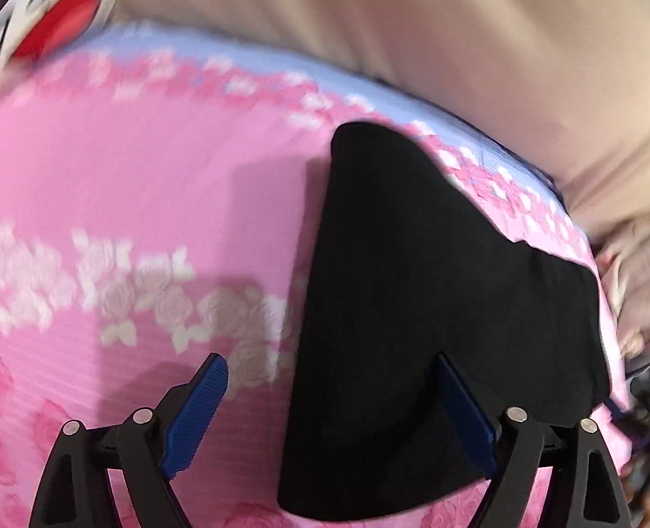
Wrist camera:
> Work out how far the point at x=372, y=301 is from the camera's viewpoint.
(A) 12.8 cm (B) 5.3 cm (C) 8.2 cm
(A) 12.8 cm
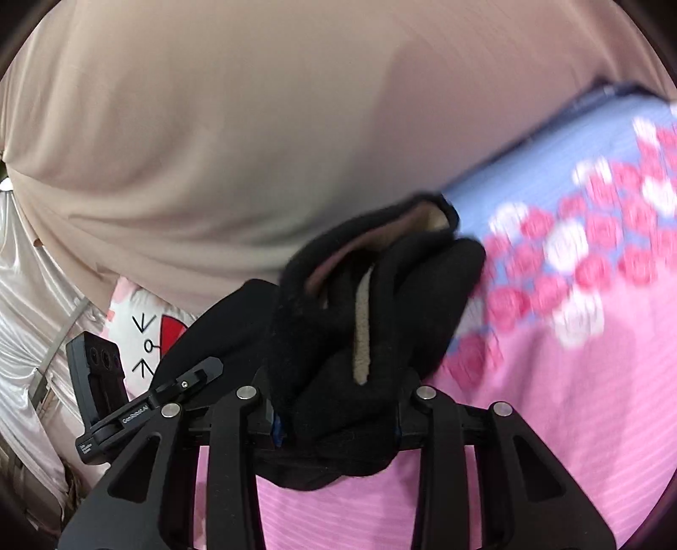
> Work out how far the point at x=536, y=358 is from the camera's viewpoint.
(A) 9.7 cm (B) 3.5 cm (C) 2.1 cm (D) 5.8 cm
(A) 9.7 cm
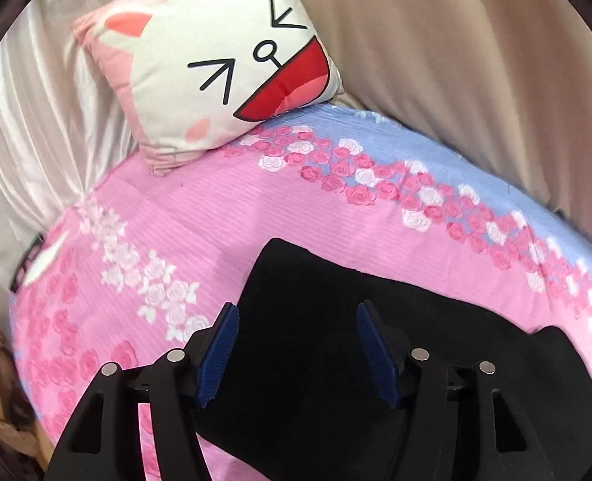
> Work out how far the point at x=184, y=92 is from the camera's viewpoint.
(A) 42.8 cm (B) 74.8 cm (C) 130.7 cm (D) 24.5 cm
(D) 24.5 cm
